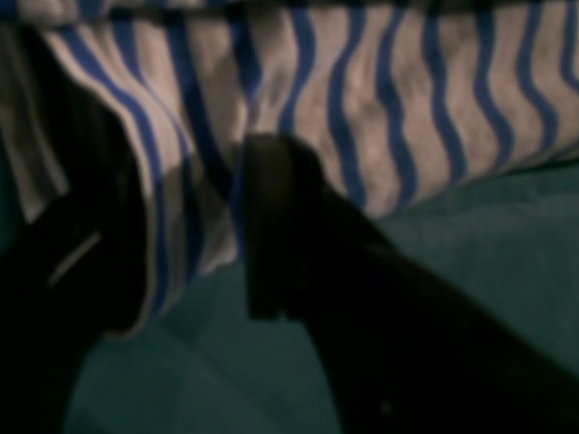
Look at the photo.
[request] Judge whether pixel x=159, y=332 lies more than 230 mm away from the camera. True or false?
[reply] False.
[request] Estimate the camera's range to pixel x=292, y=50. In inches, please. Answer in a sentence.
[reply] The camera is separated from pixel x=292, y=50 by 4.6 in.
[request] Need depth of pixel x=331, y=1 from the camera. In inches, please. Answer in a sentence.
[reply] From the lens, pixel x=331, y=1 is about 4.8 in away.
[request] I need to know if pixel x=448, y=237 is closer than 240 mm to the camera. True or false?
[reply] True.
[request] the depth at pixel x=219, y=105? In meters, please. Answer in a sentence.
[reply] Pixel x=219, y=105 lies at roughly 0.111 m from the camera.
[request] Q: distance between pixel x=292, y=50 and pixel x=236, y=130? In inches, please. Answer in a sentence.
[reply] The vector from pixel x=292, y=50 to pixel x=236, y=130 has a length of 1.1 in.
